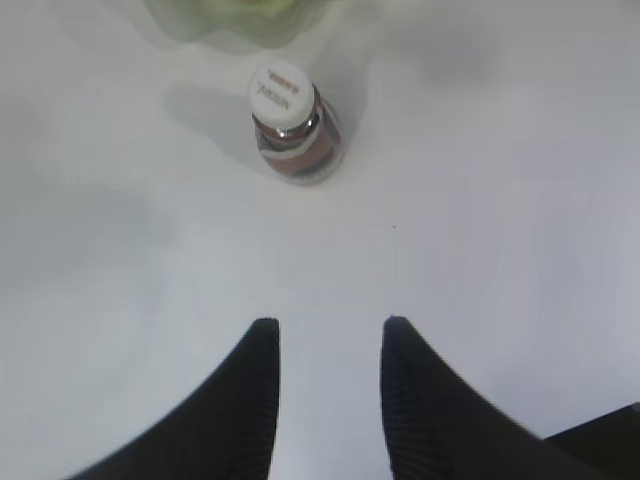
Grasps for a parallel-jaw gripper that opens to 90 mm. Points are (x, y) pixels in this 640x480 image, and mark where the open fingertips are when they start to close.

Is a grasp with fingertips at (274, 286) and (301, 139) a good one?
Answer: No

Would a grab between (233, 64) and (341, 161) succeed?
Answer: Yes

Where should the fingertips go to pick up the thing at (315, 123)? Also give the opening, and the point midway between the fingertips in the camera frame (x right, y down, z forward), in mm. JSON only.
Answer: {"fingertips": [[242, 145], [339, 100]], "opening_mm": 58, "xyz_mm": [-16, -54, 265]}

